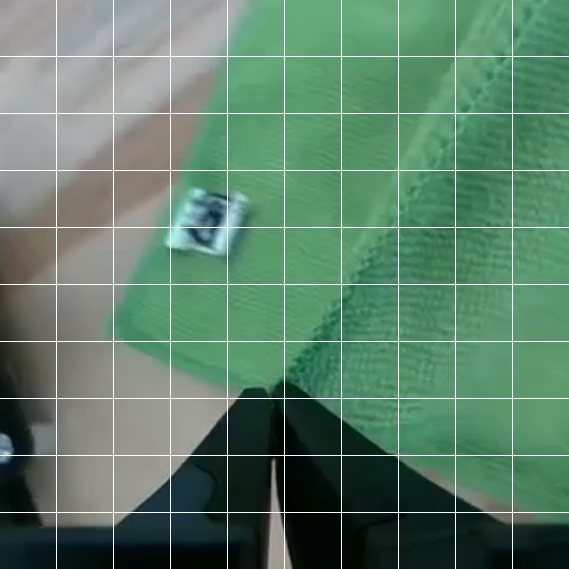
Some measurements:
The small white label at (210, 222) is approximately 0.9 inches in width.
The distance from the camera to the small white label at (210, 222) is 7.6 inches.
